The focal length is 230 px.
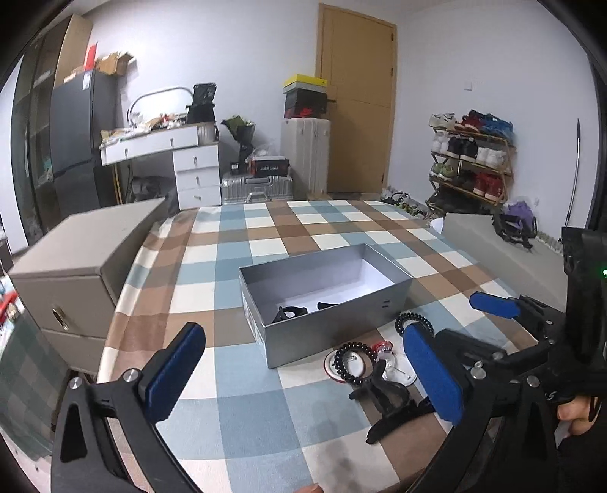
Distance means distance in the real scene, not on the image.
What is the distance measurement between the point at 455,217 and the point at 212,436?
0.682 meters

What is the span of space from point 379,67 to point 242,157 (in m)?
1.766

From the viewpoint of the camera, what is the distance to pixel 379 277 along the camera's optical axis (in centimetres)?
31.3

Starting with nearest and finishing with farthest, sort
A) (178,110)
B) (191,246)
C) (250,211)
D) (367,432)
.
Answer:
(367,432)
(191,246)
(250,211)
(178,110)

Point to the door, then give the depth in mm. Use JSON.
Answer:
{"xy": [357, 99], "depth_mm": 1918}

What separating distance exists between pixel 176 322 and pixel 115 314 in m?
0.103

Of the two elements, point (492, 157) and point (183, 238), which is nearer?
point (183, 238)

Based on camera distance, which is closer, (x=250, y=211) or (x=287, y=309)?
(x=287, y=309)

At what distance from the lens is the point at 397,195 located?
82.82 inches

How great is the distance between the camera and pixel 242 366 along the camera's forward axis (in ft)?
0.709

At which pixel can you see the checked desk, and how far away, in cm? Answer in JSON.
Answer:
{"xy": [243, 417], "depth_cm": 16.7}

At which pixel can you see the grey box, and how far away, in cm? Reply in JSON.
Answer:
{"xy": [326, 334], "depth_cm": 22.6}

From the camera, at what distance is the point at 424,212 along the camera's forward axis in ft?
6.013

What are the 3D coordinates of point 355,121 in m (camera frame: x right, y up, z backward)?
(0.528, 1.396, -2.045)

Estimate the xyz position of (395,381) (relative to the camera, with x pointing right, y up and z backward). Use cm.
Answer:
(9.3, -12.5, -20.1)

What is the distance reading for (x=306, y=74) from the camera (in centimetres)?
165.7

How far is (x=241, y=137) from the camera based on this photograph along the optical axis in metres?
1.678

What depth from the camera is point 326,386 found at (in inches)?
7.94

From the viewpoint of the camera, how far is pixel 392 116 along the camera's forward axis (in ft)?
6.884

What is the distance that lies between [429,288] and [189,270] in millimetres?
399
